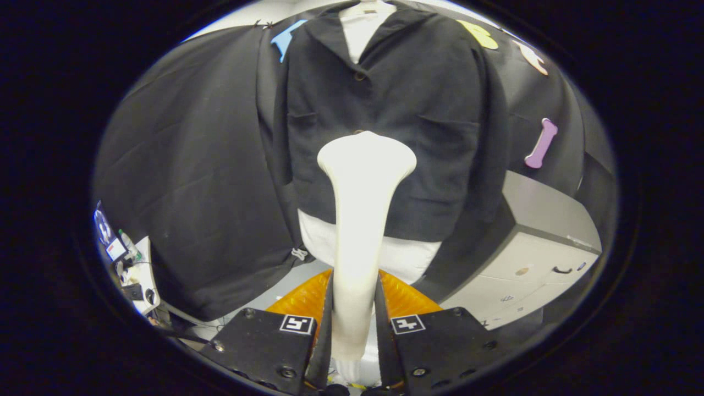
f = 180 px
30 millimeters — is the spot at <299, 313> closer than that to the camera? No
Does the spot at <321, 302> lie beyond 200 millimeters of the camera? No
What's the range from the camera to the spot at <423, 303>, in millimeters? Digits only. 85
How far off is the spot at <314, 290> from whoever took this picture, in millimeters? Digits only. 104
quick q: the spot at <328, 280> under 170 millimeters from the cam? Yes
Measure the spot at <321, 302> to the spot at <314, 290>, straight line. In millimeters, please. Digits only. 16
